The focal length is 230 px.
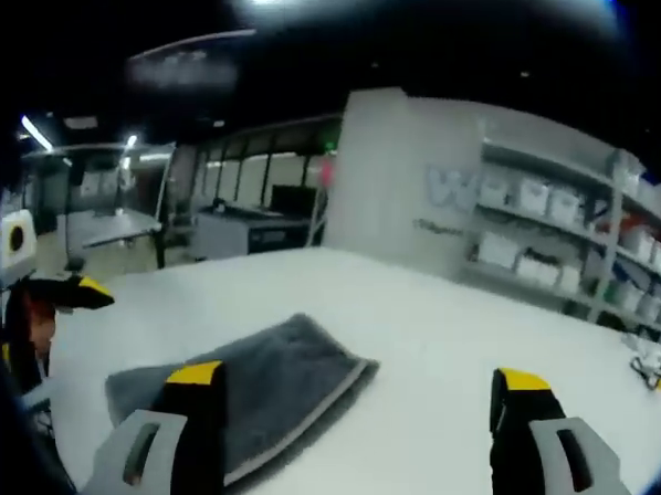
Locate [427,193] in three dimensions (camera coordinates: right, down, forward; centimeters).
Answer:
(109.2, -63.0, 247.4)

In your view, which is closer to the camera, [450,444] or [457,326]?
[450,444]

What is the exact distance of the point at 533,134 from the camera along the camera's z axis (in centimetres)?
166.4

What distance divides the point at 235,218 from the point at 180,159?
3993 millimetres

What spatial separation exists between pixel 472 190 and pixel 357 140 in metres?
1.51

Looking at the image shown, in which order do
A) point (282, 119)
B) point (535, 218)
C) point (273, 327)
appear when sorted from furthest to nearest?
point (282, 119)
point (535, 218)
point (273, 327)

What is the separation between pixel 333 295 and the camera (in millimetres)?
610

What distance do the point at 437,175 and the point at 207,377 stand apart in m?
2.77

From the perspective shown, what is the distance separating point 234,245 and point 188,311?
2.00 m

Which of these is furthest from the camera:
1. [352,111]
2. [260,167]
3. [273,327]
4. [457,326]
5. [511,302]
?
[260,167]

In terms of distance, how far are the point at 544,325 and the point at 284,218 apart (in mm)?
2464

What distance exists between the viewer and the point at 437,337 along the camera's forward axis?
433 millimetres

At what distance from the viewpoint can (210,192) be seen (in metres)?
5.14

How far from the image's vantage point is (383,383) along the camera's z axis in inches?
11.41

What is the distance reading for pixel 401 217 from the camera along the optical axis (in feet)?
8.70

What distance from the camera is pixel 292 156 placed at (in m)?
3.99

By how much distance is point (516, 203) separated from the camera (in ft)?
4.93

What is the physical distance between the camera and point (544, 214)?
4.322ft

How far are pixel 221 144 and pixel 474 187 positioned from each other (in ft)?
17.41

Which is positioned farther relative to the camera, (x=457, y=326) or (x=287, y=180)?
(x=287, y=180)

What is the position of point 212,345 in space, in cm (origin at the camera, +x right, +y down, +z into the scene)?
(-19.4, 15.2, 31.9)

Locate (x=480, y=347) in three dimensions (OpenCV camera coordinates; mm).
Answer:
(318, 213, 394)

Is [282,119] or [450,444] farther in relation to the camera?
[282,119]
